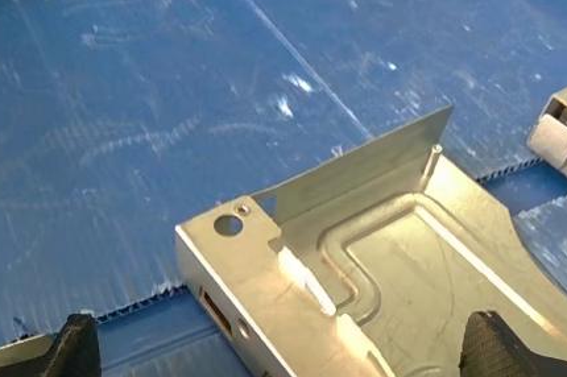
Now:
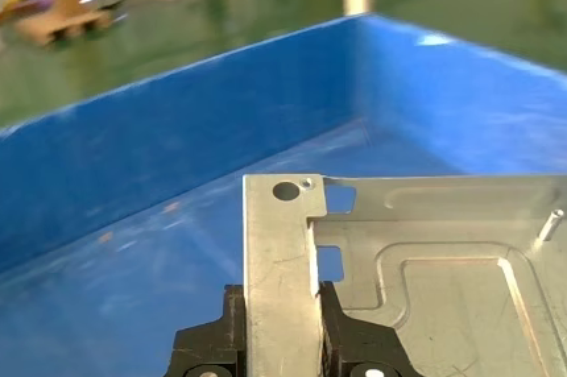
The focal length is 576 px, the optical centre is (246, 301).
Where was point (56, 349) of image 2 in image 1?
[10, 75]
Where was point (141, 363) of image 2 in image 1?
[124, 105]
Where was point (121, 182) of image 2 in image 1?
out of view
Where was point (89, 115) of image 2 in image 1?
out of view
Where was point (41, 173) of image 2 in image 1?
out of view
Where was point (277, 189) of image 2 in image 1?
moved
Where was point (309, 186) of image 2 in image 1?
moved
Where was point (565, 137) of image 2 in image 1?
out of view
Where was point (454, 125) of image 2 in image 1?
out of view
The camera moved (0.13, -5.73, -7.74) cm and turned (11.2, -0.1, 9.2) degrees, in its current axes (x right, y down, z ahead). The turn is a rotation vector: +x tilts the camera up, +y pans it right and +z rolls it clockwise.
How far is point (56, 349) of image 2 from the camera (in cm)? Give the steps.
In image 1: (10, 75)
Lens distortion: small
With the camera's turn undone = (10, 75) rotated by (-11.2, 0.1, -9.2) degrees = (0, 234)
Disparity in y = 234 − 349 = -115 px
Pixels from centre = 234 − 301 = -67 px
Depth = (focal length × move down − pixels from centre × move ahead) / disparity = (576 × (-5.73) − (-67) × (-7.74)) / (-115) = (-3300.48 − 518.58) / (-115) = -3819.06 / (-115) = 33.2 cm
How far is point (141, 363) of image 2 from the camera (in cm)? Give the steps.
In image 1: (124, 105)
Lens distortion: small
With the camera's turn undone = (124, 105) rotated by (-11.2, 0.1, -9.2) degrees = (110, 244)
Disparity in y = 244 − 363 = -119 px
Pixels from centre = 244 − 301 = -57 px
Depth = (focal length × move down − pixels from centre × move ahead) / disparity = (576 × (-5.73) − (-57) × (-7.74)) / (-119) = (-3300.48 − 441.18) / (-119) = -3741.66 / (-119) = 31.4 cm
